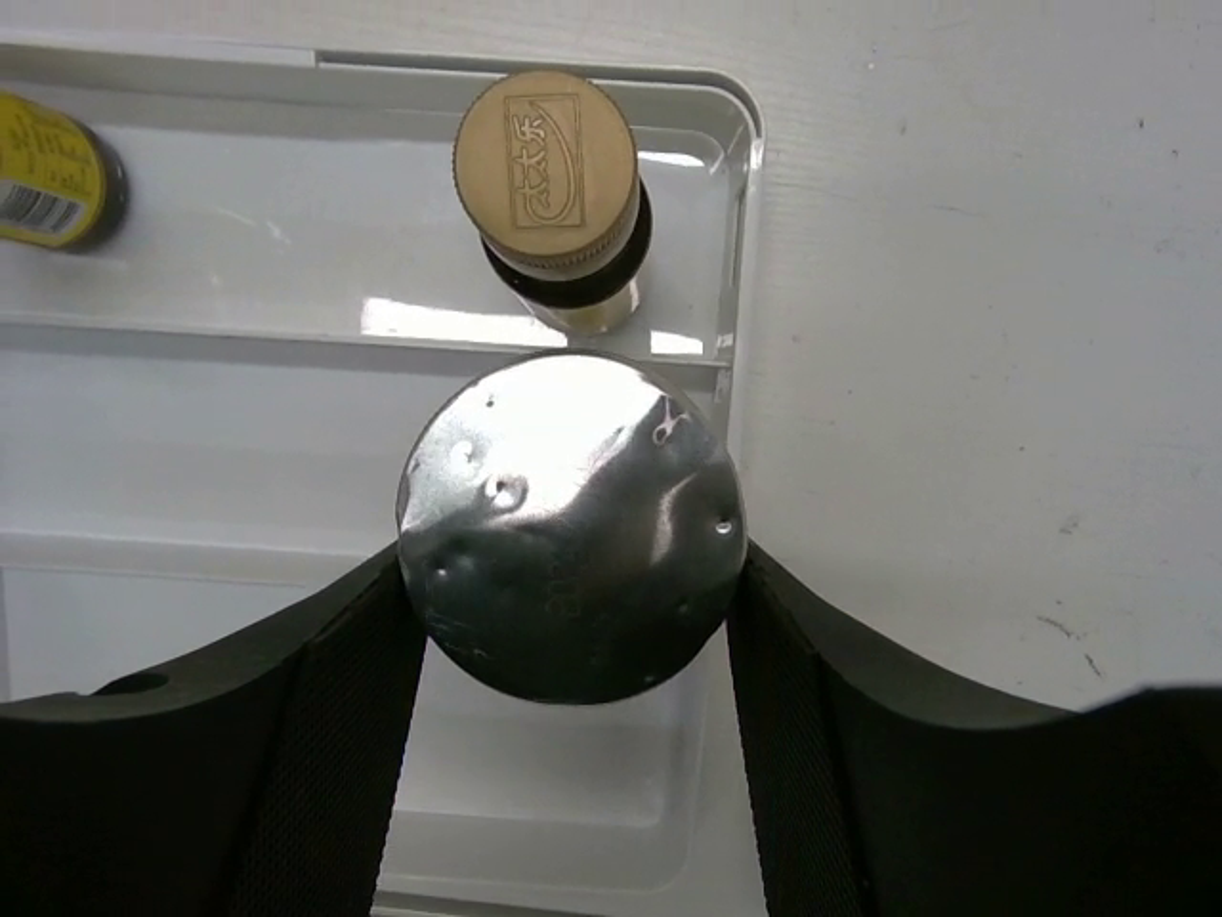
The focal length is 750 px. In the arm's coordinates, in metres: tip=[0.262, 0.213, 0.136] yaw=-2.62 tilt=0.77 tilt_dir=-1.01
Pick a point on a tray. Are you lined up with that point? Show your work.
Tray: at (222, 381)
Where the gripper would land, going straight down: (579, 553)
Offset right in the image ~ -0.138 m
Offset up in the image ~ 0.033 m
Image right, in the arm's axes = (cos(yaw), sin(yaw)) = (cos(-2.62), sin(-2.62)) = (-0.867, -0.498)
Image up, in the arm's axes = (-sin(yaw), cos(yaw)) = (0.498, -0.867)
Move = offset right * image right + offset up * image up = -0.138 * (-0.867, -0.498) + 0.033 * (0.498, -0.867) = (0.136, 0.040) m
Target = tip + move = (0.262, 0.213) + (0.136, 0.040) = (0.398, 0.253) m
Length of the move = sqrt(0.136**2 + 0.040**2) = 0.142 m
Lined up (within 0.02 m)? 0.142 >= 0.02, so no
